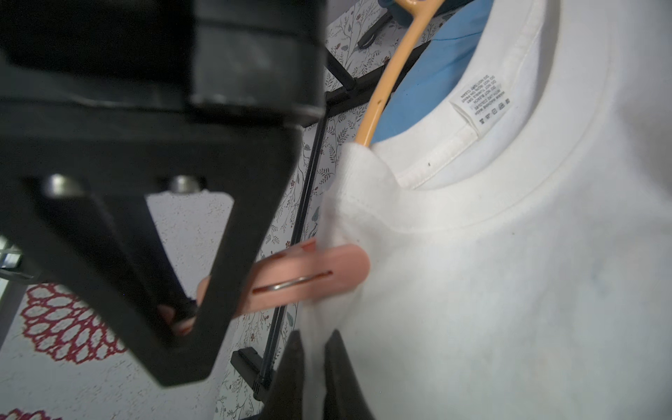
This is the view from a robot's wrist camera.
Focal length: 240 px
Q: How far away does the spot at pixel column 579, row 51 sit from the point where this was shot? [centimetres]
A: Around 12.3cm.
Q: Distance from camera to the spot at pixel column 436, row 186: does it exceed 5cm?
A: Yes.
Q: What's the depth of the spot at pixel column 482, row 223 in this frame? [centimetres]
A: Around 11.3cm.
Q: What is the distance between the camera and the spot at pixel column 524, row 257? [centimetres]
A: Around 10.9cm.
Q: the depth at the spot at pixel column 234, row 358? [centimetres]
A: Around 50.3cm.
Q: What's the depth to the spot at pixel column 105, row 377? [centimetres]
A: Around 44.5cm.
